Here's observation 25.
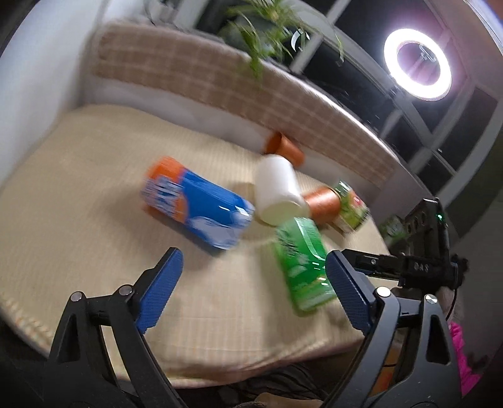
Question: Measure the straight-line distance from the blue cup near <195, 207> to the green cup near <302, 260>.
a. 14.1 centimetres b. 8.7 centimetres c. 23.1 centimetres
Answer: a

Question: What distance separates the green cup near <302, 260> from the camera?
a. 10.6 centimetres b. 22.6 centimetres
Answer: b

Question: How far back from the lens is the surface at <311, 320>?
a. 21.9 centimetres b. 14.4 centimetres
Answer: a

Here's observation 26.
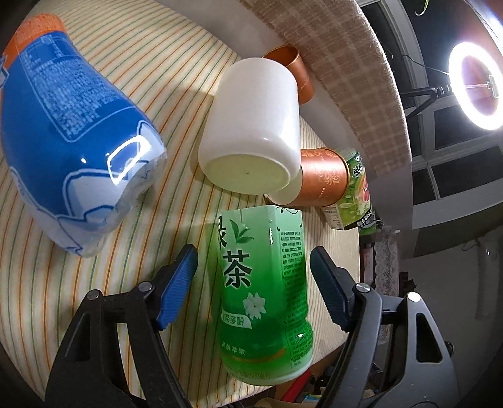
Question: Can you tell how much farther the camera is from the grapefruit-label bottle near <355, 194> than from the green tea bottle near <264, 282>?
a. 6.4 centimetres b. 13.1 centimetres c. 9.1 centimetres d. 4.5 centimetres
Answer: b

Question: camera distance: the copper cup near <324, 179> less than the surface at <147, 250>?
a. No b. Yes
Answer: a

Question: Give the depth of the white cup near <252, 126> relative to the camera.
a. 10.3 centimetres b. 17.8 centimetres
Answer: a

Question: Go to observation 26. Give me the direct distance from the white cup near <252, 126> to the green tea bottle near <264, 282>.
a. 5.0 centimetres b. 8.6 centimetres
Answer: b

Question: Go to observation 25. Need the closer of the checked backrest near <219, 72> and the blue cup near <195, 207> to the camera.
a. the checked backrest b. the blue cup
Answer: b

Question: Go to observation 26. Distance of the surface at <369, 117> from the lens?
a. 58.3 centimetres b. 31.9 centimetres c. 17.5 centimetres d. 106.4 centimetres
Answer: b

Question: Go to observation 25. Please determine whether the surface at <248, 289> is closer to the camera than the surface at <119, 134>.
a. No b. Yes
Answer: b

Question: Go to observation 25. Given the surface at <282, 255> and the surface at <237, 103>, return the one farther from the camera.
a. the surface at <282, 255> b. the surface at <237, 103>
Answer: b

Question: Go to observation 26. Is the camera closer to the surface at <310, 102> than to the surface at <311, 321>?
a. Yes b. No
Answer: b

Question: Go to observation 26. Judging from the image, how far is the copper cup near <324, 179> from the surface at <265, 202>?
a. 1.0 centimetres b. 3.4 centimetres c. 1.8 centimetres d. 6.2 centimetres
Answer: d

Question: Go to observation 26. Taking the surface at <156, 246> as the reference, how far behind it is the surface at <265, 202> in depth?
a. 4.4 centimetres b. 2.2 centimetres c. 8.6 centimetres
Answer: c

